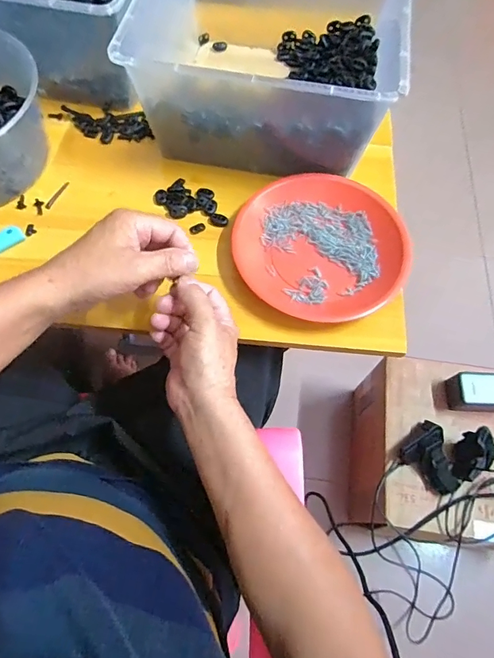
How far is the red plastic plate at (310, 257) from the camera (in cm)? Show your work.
Opposite edges: (231, 248), (410, 248)
Real size ≈ 20.6 cm
Size in pixels = 410 - 231 = 179 px
Focal length ≈ 420 px
Distance from the camera = focal length * real size / size in pixels = 420 * 20.6 / 179 = 48.3 cm
